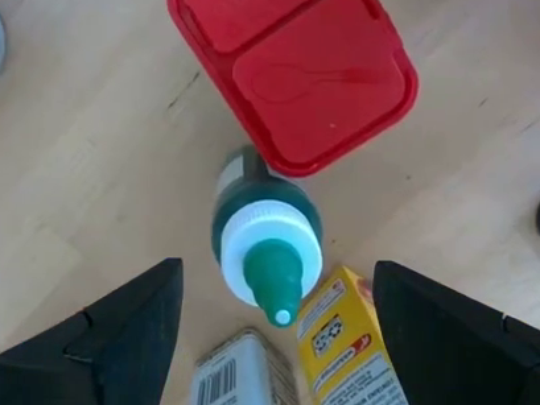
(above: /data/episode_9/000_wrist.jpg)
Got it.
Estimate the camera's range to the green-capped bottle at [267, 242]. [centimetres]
10.8 cm
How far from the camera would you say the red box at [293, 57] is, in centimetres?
11.1 cm
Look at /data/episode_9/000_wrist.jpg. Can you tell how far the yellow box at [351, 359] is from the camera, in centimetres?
16.7 cm
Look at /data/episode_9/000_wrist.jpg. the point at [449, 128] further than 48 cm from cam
no
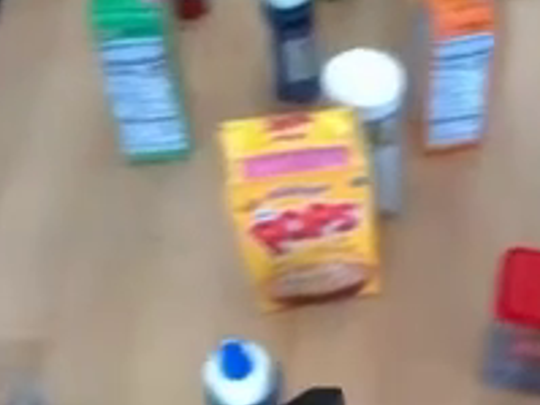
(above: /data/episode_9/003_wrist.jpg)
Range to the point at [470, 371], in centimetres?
50.2 cm
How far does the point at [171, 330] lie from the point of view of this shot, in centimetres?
54.2 cm
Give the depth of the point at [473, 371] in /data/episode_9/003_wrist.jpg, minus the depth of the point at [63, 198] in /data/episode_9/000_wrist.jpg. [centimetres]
30.4 cm
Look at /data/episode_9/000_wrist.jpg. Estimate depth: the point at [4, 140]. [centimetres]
18.9 cm
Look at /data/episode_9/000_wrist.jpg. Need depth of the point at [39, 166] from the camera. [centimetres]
19.3 cm
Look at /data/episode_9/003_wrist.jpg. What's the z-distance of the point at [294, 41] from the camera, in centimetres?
60.2 cm
